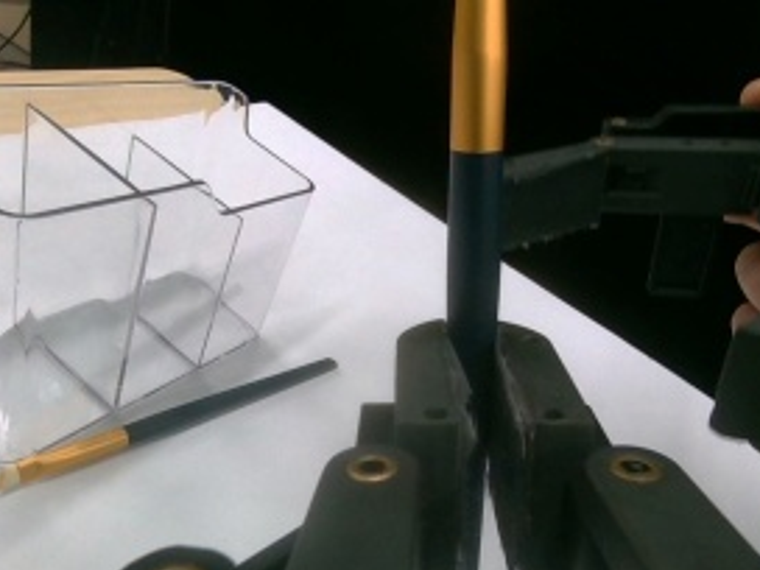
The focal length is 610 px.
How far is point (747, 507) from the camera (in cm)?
35.3
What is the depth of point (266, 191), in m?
0.255
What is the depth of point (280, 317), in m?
0.311
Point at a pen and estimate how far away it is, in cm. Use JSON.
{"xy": [76, 454], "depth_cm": 20.2}
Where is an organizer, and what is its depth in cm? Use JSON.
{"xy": [90, 208], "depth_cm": 15.4}
